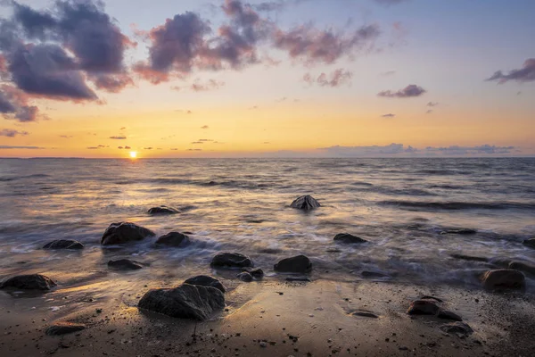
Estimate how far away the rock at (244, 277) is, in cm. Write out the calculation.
Opposite edges: (237, 275), (253, 279)
Physical size ≈ 30.3 cm
Apparent size = sqrt((253 - 237)^2 + (279 - 275)^2) = 16 px
Focal length ≈ 330 px
Distance from the camera = focal length * physical size / apparent size = 330 * 30.3 / 16 = 624.9 cm
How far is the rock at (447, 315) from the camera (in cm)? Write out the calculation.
Opposite edges: (436, 314), (462, 318)
Physical size ≈ 34.3 cm
Apparent size = sqrt((462 - 436)^2 + (318 - 314)^2) = 26 px
Distance from the camera = focal length * physical size / apparent size = 330 * 34.3 / 26 = 435.3 cm
